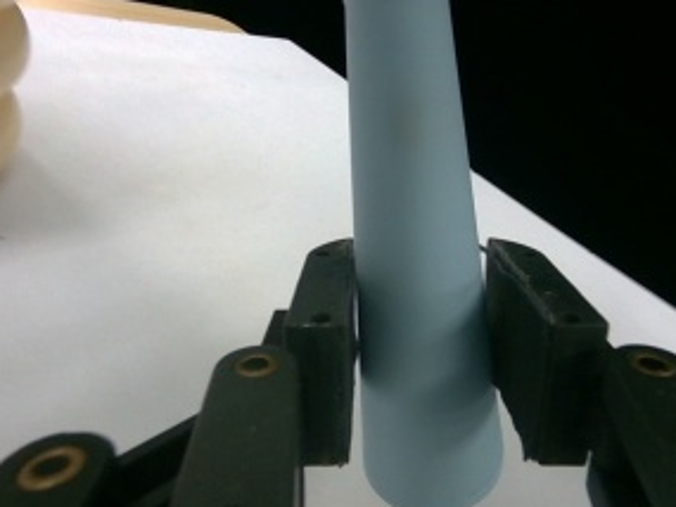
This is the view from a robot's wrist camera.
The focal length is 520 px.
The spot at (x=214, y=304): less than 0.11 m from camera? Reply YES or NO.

NO

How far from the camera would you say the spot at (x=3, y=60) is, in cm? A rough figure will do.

Its depth is about 18 cm.

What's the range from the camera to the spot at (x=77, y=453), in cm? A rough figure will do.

It's 6 cm away.

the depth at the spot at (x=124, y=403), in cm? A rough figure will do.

The camera is 16 cm from the spot at (x=124, y=403).

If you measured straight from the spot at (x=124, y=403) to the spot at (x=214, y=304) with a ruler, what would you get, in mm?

It's about 56 mm.

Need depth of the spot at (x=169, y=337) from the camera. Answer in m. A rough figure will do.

0.19 m or so.

